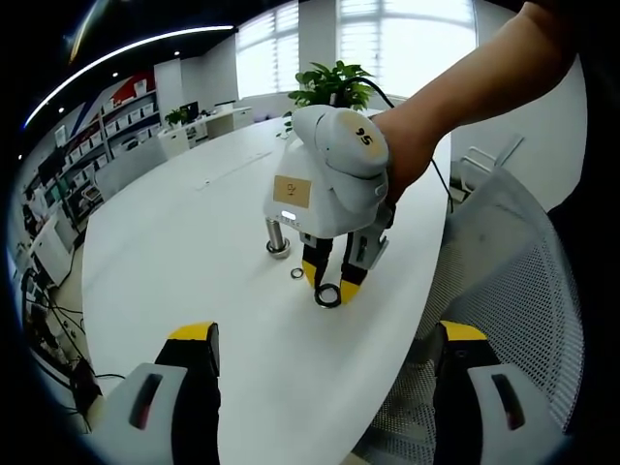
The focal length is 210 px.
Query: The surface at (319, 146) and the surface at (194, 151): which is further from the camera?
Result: surface at (194, 151)
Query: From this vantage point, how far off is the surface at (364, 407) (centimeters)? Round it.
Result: 15
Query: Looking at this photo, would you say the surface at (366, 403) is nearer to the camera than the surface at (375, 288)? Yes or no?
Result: Yes.
